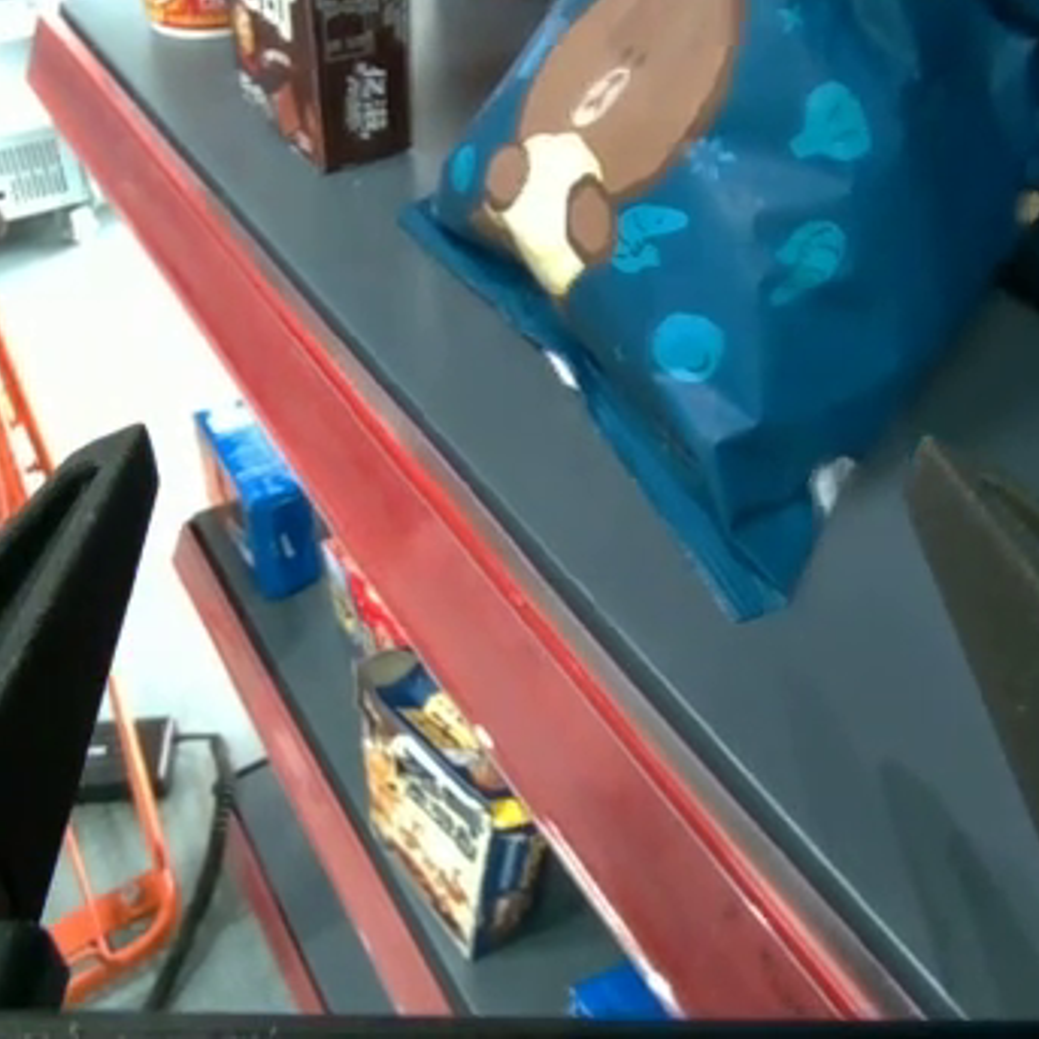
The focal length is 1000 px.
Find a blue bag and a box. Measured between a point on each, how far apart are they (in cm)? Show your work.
Blue bag: pixel (764, 119), depth ≈ 24.2 cm
Box: pixel (322, 19), depth ≈ 37.5 cm
Difference across the image ≈ 15.5 cm
Depth difference = 37.5 - 24.2 = 13.3 cm
Total distance = √(difference across the image² + depth difference²) = √(15.5² + 13.3²) = 20.4 cm
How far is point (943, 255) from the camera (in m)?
0.260
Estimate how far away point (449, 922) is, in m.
0.567
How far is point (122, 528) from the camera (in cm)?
11.1
